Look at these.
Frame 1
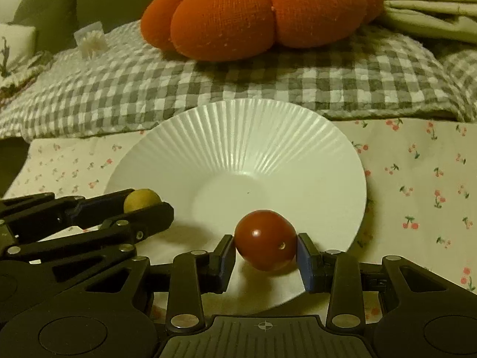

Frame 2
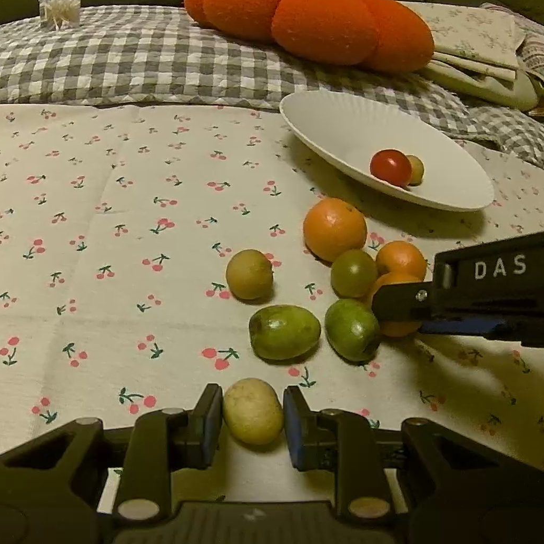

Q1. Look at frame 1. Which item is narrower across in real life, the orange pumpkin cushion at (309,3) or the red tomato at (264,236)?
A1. The red tomato

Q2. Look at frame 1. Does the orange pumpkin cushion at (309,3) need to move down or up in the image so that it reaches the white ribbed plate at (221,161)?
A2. Down

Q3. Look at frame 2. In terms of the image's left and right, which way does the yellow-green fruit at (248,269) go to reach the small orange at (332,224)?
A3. Right

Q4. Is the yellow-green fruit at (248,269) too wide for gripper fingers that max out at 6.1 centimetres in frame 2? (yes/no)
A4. No

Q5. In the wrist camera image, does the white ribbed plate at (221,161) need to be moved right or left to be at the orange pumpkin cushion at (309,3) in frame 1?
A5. Right

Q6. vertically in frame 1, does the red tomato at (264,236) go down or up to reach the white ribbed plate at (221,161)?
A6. Up

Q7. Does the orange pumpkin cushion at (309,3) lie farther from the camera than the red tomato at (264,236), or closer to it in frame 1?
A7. Farther

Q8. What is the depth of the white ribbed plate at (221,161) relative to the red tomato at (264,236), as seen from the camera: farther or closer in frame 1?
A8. Farther

